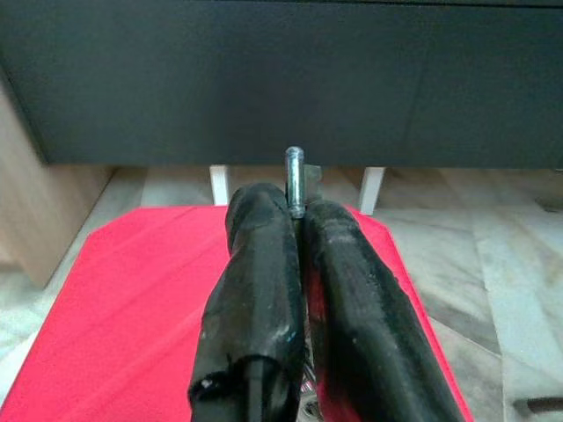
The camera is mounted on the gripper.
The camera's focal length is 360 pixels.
Next, the distance between pixel [103, 357] and pixel [47, 396]. I need it in millimetres. Just the number.
Answer: 31
What's the z-distance of pixel [82, 158] from the camera, in millimetres? Just the number.
Answer: 772
Quick sanity check: pixel [103, 357] more than 100 millimeters out from the camera?
Answer: yes
Judging from the image, how far is pixel [399, 127] from pixel [82, 158], in millimetres? Just the number.
Answer: 685
Between pixel [47, 396] and pixel [54, 275], how much farther out is the latter, in millimetres? Just the number.
Answer: 628
Let me know the depth of pixel [399, 127]. I need it in millimetres. Just the number.
Answer: 743
